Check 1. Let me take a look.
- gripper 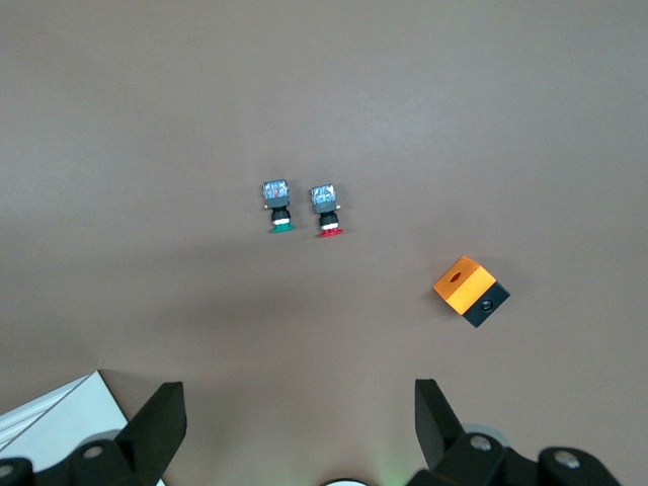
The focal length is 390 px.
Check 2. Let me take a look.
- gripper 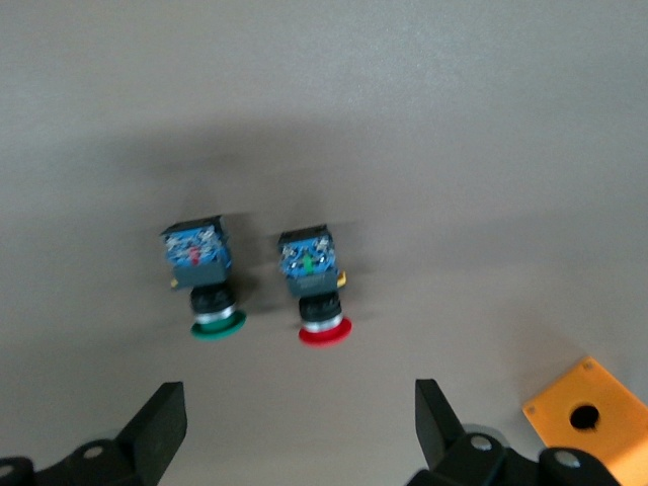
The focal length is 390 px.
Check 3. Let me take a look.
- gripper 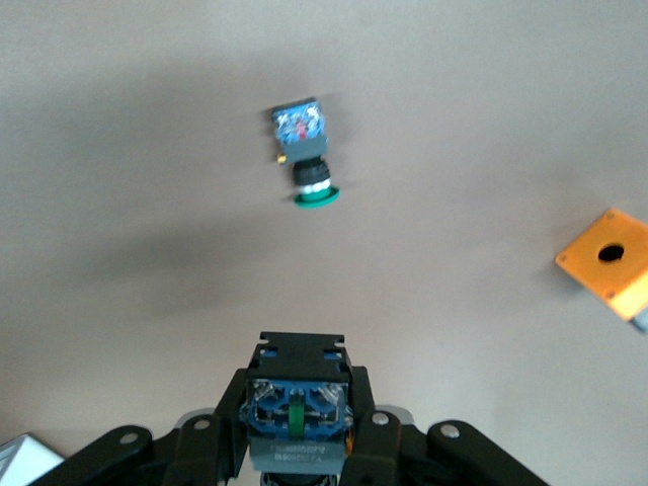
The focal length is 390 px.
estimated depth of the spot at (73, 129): 285 mm
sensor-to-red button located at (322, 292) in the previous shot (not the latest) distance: 261 mm
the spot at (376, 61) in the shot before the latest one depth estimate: 237 mm
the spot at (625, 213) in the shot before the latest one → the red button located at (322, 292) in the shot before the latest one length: 221 mm
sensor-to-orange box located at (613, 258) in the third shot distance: 350 mm
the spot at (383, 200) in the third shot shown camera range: 343 mm
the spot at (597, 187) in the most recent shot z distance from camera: 363 mm
